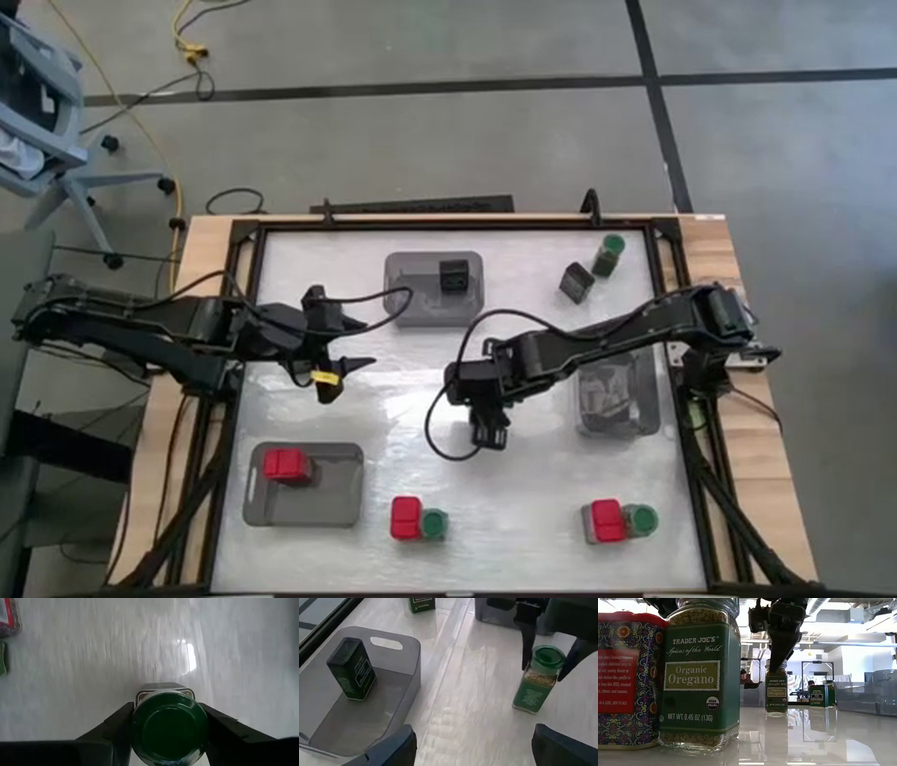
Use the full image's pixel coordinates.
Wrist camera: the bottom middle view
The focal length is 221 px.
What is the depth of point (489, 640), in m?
0.48
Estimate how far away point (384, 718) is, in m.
0.37
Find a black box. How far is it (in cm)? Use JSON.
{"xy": [353, 669], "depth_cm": 34.8}
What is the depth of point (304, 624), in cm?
205.9
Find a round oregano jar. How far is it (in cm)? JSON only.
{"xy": [532, 685], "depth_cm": 32.3}
